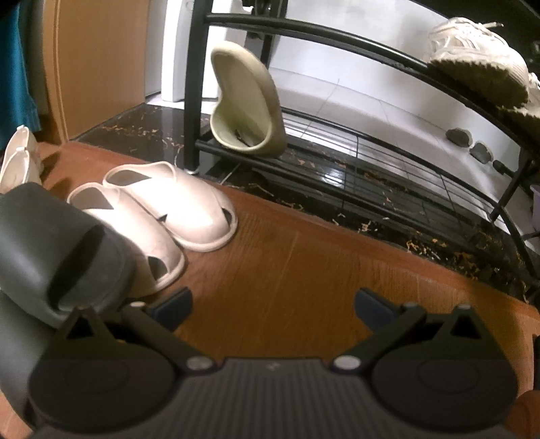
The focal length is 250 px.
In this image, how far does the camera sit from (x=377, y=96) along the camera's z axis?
137.4 cm

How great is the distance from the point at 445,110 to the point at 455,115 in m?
0.082

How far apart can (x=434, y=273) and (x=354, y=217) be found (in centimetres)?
16.3

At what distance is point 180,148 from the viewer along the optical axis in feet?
1.495

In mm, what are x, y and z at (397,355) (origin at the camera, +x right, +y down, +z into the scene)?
(35, 36, 58)

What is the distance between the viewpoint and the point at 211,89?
26.14 inches

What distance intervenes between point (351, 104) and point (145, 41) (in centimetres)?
92.1

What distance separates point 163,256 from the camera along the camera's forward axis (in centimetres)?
22.8

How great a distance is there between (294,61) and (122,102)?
128.3cm

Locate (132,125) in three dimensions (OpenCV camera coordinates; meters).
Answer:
(-0.348, -0.259, 0.513)

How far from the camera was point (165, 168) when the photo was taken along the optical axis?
313 mm

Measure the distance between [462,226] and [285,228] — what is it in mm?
441

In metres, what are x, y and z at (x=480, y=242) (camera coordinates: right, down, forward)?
(0.488, 0.030, 0.433)

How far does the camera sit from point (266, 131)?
12.80 inches

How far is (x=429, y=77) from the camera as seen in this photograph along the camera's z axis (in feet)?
0.666

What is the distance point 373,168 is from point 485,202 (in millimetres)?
486

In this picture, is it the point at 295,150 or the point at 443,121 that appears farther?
the point at 443,121

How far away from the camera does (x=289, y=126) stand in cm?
62.7

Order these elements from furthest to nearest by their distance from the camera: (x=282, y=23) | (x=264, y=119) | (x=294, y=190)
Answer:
1. (x=294, y=190)
2. (x=264, y=119)
3. (x=282, y=23)

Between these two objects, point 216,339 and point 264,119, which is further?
point 264,119

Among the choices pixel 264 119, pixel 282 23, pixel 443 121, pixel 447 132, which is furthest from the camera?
pixel 443 121

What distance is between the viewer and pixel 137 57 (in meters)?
0.499

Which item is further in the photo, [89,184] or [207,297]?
[89,184]
